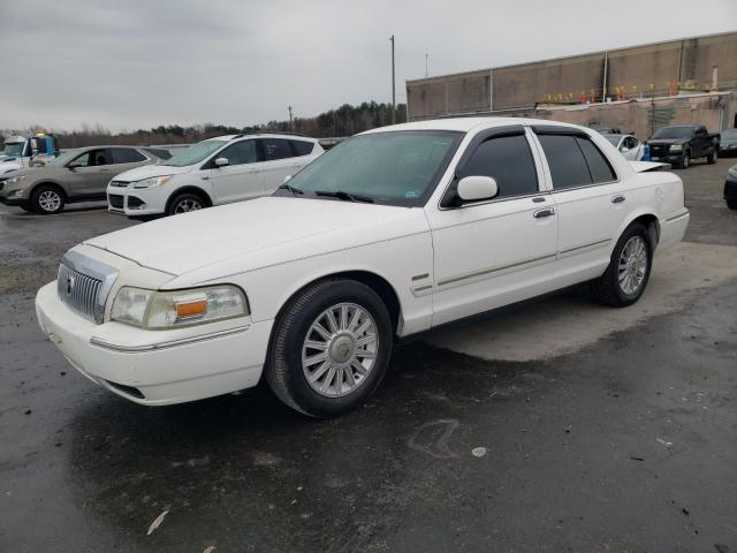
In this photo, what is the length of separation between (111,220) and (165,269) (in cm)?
1126

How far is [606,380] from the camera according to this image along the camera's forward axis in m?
3.89

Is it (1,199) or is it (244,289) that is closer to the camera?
(244,289)

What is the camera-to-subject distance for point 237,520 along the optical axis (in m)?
2.61

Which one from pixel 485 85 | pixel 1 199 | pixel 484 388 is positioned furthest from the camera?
pixel 485 85

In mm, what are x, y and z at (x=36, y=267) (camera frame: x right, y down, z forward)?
(-4585, -119, 8320)

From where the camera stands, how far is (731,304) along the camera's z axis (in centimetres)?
542

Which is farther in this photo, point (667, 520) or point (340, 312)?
point (340, 312)

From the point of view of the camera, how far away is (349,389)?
11.5 ft

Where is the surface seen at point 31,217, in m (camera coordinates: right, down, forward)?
(-8.16, -1.44, 14.61)

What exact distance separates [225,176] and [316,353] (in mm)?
7978

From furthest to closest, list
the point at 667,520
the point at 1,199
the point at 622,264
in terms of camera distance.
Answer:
the point at 1,199 > the point at 622,264 > the point at 667,520

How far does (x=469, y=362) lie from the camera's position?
4.28 metres

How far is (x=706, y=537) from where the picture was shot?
7.84 ft

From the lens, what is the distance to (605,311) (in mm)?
5332

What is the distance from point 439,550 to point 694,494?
3.94 feet

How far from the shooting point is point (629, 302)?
5.43 metres

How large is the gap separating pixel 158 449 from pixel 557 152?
3579mm

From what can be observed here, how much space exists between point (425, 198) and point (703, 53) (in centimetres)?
5585

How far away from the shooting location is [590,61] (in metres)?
56.8

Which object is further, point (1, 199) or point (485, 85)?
point (485, 85)

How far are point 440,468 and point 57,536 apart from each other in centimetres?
172

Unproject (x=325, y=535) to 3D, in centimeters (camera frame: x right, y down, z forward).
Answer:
(-18, 107, 249)
